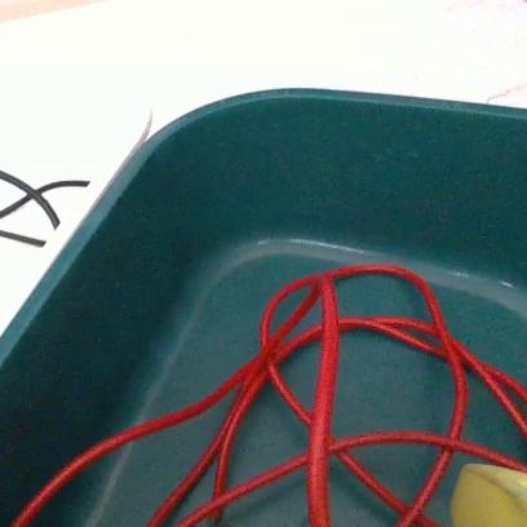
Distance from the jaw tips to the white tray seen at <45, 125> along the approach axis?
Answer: Roughly 0.184 m.
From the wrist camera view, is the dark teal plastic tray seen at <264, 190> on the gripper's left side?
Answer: No.
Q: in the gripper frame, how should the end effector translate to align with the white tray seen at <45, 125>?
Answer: Left: 0.073 m, then up: 0.042 m.
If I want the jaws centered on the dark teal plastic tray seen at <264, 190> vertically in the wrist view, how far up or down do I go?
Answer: Up: 0.025 m.
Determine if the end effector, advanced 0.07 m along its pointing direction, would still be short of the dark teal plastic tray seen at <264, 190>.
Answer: Yes.
